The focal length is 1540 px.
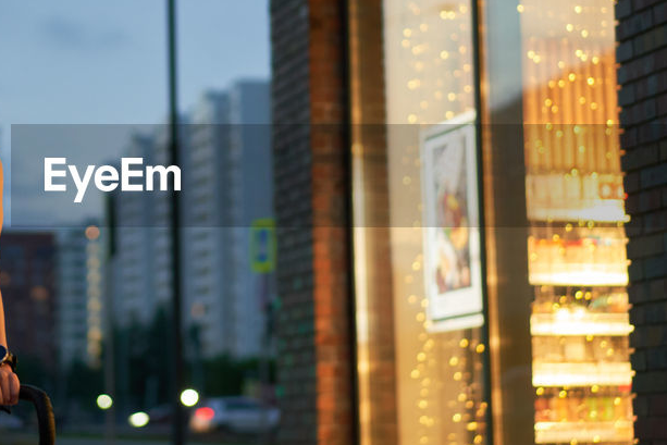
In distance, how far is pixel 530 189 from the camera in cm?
772

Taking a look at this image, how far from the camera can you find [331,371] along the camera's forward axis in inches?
366

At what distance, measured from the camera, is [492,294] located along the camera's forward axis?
8.03 m

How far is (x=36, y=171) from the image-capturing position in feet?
30.9

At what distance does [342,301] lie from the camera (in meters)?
9.39

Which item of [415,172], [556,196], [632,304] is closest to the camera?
[632,304]

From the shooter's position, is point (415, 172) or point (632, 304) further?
point (415, 172)

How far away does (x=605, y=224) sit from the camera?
6987 millimetres

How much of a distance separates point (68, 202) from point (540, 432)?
3406mm

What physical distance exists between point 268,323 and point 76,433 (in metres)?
48.0

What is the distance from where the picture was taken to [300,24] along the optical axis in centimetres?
962

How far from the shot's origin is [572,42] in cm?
736

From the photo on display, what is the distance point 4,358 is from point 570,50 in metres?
4.38

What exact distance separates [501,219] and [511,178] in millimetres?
226

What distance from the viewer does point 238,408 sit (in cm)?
5745

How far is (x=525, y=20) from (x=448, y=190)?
118 cm

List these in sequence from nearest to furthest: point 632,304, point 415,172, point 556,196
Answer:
point 632,304 → point 556,196 → point 415,172

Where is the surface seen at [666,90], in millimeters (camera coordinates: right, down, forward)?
(1273, -506, 5996)

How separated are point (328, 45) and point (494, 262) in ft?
7.10

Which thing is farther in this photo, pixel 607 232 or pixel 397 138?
pixel 397 138

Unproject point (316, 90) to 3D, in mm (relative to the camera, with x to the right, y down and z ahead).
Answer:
(-107, -808, 9443)

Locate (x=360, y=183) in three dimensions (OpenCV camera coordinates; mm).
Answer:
(164, -238, 9371)
